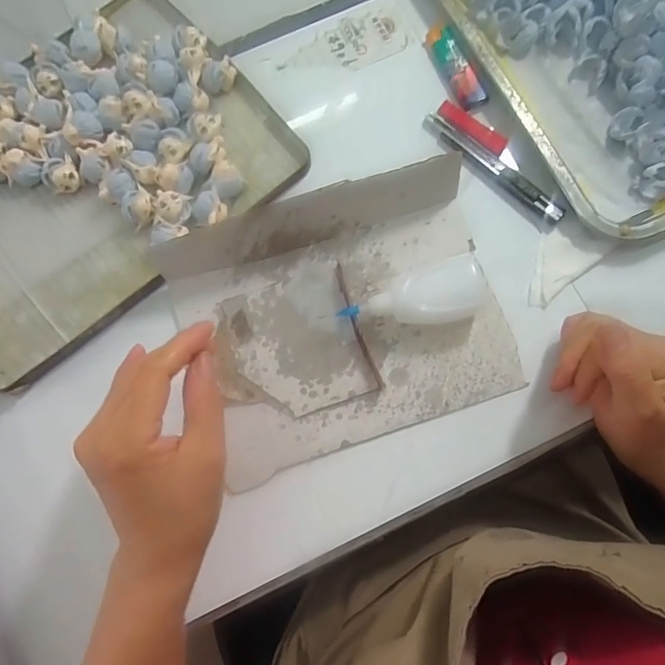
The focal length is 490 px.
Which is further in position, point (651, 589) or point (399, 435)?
point (399, 435)

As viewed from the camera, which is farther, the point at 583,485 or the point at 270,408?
the point at 583,485

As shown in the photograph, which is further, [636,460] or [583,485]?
[583,485]

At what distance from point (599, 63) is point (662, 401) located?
0.943 ft

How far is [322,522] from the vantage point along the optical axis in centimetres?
34.3

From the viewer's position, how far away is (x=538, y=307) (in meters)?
0.368

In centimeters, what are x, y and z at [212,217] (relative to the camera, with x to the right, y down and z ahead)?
(-9.1, -8.7, 36.8)

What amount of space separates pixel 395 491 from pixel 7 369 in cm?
29.9

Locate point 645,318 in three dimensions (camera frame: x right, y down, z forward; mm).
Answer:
(371, -17, 577)

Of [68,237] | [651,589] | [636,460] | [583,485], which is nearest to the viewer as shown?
[651,589]

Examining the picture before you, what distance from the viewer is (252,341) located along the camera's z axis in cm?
36.3

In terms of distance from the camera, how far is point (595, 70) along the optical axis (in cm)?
40.1

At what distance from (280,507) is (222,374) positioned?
0.104 metres

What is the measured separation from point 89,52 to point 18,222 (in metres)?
0.150

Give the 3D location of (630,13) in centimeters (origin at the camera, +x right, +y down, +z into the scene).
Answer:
(23.1, -24.7, 37.7)

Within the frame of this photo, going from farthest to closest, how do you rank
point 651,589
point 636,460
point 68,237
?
1. point 68,237
2. point 636,460
3. point 651,589

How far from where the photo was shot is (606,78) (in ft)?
1.301

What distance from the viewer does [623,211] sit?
14.69 inches

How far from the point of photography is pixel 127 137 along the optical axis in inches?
15.48

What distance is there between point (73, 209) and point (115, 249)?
0.053 m

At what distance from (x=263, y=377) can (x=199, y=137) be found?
19.9 cm

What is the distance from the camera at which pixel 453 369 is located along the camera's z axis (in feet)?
1.175

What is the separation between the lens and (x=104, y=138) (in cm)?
38.5
